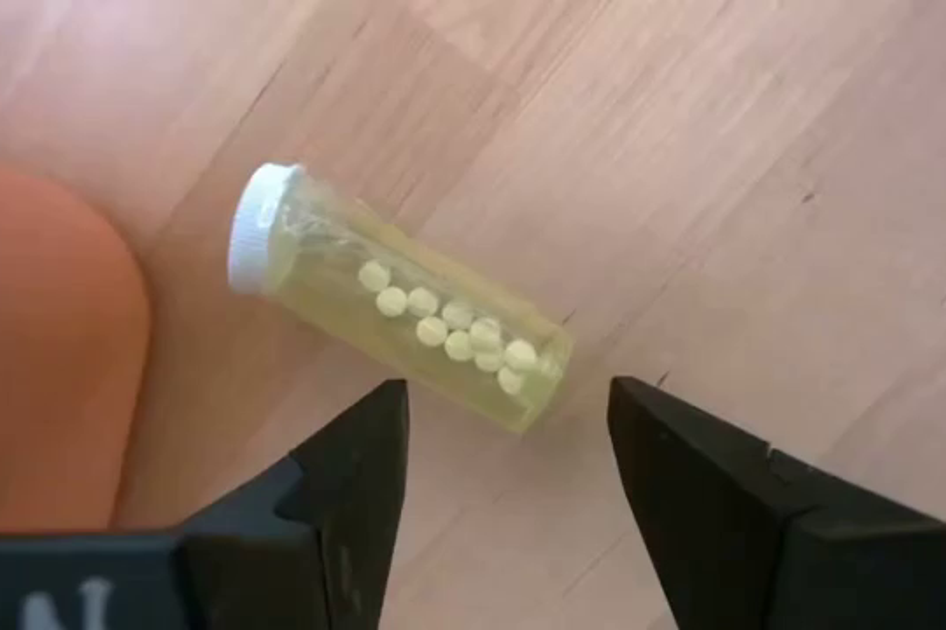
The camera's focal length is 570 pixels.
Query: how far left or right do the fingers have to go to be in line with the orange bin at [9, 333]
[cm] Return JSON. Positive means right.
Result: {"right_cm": -7.8}
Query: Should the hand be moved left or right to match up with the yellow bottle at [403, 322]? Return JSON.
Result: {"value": "left"}
